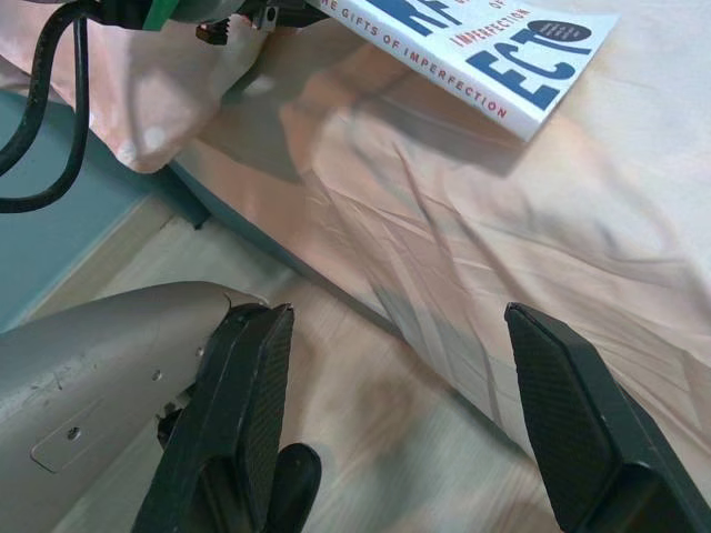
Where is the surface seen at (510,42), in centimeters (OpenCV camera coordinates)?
(7.8, -10.9, 22.6)

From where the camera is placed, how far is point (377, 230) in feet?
0.99

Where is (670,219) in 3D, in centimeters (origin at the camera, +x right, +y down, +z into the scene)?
(12.8, -1.6, 18.2)

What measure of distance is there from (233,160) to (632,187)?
304 mm

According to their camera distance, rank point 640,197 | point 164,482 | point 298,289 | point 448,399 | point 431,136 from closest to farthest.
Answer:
1. point 164,482
2. point 640,197
3. point 431,136
4. point 448,399
5. point 298,289

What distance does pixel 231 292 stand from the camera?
0.30 meters

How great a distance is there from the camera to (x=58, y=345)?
0.664 feet

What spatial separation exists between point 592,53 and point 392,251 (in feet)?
0.52

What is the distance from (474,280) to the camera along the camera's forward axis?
261mm

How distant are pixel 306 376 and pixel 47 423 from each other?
47.3 cm

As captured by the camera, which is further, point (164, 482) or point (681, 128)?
point (681, 128)

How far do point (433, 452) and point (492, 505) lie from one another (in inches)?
3.32

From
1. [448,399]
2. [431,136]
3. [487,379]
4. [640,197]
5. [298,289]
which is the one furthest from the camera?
[298,289]

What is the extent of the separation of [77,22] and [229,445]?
0.23 m

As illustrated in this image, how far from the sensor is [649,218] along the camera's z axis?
185 mm

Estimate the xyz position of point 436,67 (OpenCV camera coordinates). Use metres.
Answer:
(0.035, -0.084, 0.198)

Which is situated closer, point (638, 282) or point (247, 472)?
point (247, 472)

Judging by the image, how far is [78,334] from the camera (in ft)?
0.69

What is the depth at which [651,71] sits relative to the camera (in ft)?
0.72

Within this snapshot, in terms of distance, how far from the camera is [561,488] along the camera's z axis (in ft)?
0.26

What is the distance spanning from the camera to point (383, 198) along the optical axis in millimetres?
278

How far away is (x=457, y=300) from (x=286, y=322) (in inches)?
8.01

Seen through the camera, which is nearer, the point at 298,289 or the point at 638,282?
the point at 638,282
